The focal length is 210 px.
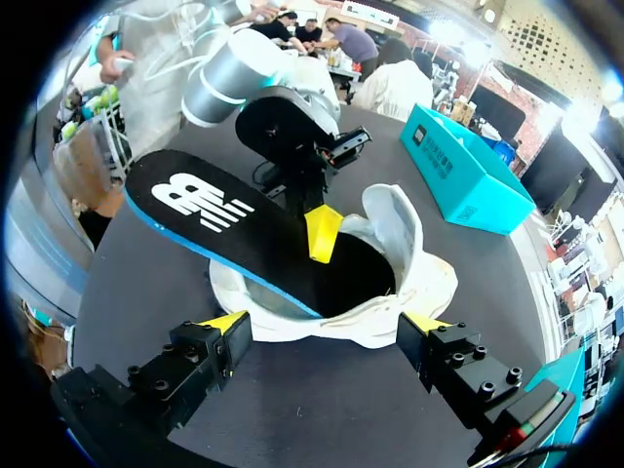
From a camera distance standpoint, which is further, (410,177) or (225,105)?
(410,177)

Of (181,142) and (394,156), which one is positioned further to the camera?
(394,156)

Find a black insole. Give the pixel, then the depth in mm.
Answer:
(229, 218), 103 mm

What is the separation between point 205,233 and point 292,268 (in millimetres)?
60

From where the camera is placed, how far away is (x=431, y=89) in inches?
33.50

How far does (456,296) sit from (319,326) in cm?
26.0

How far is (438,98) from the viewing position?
290.6cm

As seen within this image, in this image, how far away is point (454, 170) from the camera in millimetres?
350

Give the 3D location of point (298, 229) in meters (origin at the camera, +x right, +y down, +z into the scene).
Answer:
(-0.020, -0.007, 0.149)

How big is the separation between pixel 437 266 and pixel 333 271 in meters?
0.13

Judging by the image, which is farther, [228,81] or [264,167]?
[264,167]

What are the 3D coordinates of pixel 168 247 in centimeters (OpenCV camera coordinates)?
(-21.6, 1.0, 22.1)

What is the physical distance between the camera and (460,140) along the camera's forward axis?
417mm

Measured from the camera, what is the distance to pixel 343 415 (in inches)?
6.21

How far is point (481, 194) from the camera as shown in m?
0.31

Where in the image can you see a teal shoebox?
[463, 179]

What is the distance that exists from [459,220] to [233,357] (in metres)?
0.46

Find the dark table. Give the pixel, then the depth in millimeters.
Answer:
[312, 396], 167 millimeters

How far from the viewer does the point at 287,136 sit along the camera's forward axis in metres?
0.17

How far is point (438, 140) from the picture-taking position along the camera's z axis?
39.7 cm

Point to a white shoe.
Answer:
[400,278]
